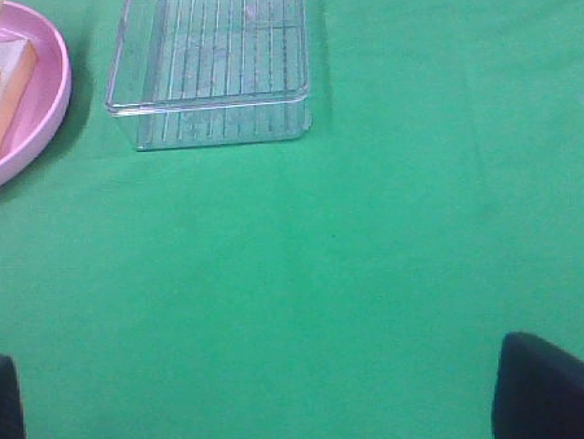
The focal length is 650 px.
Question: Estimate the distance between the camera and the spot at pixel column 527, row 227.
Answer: 38.5 centimeters

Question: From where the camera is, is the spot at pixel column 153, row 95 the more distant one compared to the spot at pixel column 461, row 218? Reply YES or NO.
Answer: YES

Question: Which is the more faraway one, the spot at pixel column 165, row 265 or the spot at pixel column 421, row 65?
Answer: The spot at pixel column 421, row 65

